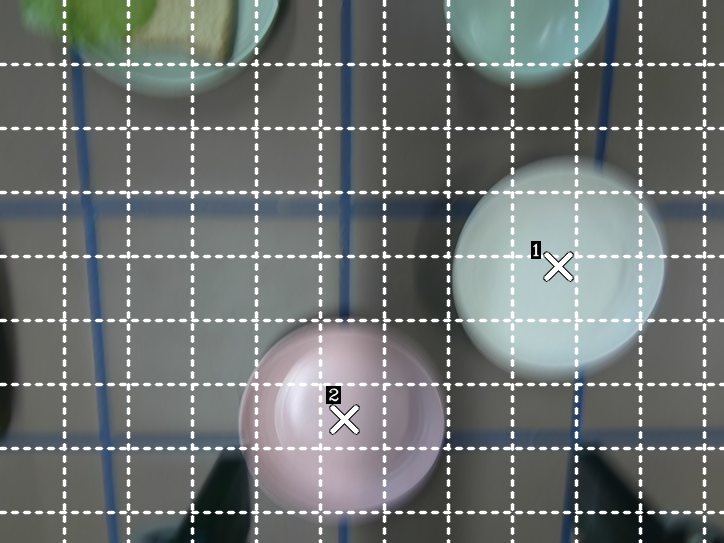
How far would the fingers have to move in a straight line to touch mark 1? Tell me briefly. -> Distance from the fingertips to mark 1: 400 mm.
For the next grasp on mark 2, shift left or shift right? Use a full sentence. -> Compared with the jaws, mark 2 is off to the left.
